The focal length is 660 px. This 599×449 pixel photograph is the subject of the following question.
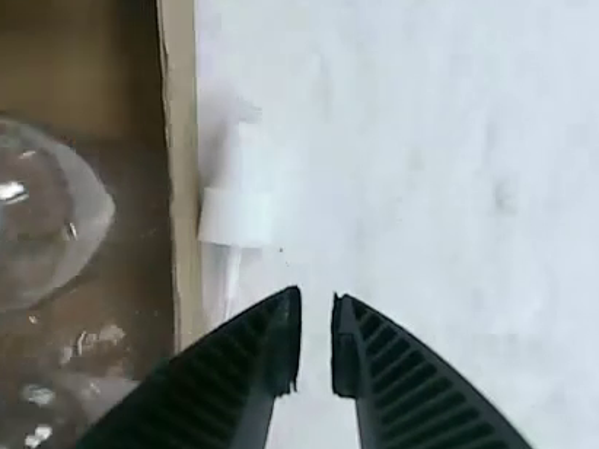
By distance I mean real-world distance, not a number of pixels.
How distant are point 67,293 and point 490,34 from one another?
0.161 meters

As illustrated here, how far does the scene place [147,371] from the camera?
0.223 m

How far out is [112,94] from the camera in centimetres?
21.7

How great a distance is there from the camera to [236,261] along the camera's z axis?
0.711 feet

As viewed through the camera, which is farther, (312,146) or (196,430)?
(312,146)

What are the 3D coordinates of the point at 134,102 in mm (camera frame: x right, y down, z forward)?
(-53, -39, 216)

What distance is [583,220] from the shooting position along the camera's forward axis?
0.679 ft

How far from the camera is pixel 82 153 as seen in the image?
0.217m

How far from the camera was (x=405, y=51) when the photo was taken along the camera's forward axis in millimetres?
210

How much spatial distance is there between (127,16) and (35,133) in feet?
0.153

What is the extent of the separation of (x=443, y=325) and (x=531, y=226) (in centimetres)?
4.3

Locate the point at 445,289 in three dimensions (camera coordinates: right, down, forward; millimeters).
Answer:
(48, 21, 212)

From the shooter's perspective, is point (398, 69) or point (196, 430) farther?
point (398, 69)

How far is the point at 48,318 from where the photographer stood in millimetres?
223

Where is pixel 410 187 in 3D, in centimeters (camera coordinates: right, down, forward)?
(3.6, -1.2, 21.1)

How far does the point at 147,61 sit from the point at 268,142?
0.151 feet

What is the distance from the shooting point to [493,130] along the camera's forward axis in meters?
0.209

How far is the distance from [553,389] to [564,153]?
77 mm

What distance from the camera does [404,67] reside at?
210 mm

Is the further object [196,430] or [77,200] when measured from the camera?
[77,200]

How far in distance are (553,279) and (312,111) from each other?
9.5 cm
